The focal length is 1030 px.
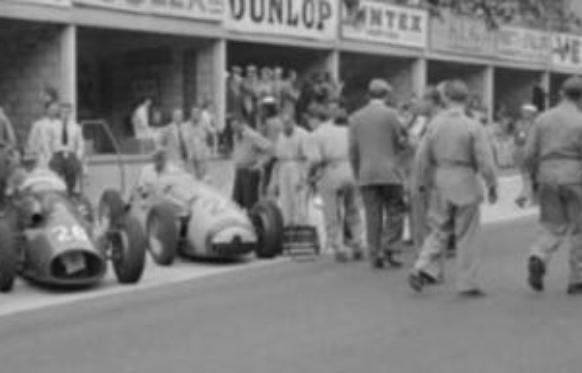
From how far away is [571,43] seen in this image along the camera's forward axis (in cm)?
4076

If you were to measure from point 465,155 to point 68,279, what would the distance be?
12.7ft

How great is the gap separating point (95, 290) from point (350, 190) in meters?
3.59

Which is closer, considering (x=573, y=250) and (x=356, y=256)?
(x=573, y=250)

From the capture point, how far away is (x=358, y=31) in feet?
89.3

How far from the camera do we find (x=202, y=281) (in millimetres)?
10516

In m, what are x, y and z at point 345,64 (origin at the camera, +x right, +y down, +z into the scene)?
(1.61, -3.68, 31.45)

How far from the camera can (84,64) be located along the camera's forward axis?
81.7 ft

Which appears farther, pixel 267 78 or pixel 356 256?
pixel 267 78

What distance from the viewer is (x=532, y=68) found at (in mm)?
38004

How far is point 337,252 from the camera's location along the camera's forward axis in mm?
12132

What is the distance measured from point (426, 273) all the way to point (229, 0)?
14.1 metres

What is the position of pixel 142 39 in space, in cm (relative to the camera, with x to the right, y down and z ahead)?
(-327, -325, 2242)

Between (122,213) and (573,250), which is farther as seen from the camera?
(122,213)

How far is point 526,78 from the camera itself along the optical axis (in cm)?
4095

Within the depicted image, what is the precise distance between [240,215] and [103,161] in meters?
7.50

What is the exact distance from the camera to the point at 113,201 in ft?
38.3

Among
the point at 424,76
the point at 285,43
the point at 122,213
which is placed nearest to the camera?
the point at 122,213

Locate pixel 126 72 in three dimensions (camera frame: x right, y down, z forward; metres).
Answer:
(-3.92, -2.73, 24.32)

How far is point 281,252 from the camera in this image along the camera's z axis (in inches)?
491

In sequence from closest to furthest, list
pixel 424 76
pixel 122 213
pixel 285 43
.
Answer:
pixel 122 213 → pixel 285 43 → pixel 424 76

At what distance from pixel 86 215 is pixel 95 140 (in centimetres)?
1210

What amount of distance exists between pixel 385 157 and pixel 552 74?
1258 inches
